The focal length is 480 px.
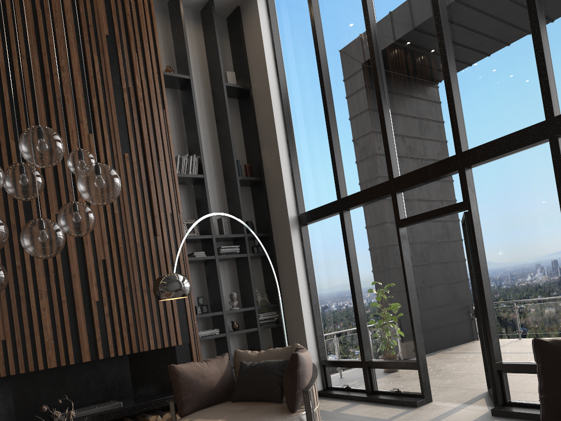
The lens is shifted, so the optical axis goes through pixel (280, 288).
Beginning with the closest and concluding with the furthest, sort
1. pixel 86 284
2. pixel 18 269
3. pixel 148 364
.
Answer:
pixel 18 269 → pixel 86 284 → pixel 148 364

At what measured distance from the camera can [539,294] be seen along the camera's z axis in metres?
4.28

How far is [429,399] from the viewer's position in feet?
17.4

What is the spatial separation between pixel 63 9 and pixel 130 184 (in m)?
2.06

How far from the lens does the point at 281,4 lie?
22.1 ft

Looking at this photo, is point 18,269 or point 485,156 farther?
point 18,269

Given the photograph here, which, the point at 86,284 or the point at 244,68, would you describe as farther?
the point at 244,68

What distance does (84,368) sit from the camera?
18.2 feet

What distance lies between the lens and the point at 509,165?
438cm

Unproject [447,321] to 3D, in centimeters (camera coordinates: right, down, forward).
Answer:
(329, 65, 942)

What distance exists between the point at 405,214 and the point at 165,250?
2.85m

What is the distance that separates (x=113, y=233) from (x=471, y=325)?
7447 millimetres

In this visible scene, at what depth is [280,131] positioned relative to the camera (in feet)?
22.0

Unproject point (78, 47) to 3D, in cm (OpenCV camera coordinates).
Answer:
(-230, -274, 547)

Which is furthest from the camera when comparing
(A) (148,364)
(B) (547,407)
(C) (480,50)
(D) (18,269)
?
(A) (148,364)

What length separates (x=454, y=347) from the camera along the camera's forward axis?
9.26 metres

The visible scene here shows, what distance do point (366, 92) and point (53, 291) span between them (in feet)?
13.6

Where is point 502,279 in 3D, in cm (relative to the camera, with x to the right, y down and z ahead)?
(210, -8, 454)

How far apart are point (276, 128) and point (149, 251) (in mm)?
2536

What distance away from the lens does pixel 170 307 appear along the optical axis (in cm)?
575

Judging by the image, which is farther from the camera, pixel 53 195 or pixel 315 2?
pixel 315 2

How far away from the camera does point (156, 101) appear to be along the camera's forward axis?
5.96 m

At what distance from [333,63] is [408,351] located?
368 centimetres
